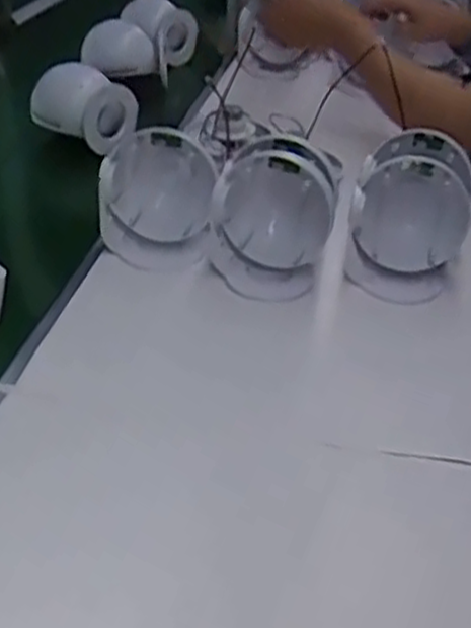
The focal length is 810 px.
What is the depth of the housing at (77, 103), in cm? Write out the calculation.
Opposite edges: (36, 82), (133, 130)
Real span ≈ 12.9 cm
Apparent span = √((133 - 36)² + (130 - 82)²) = 108 px
Depth = focal length × real span / apparent span = 810 × 12.9 / 108 = 96.8 cm
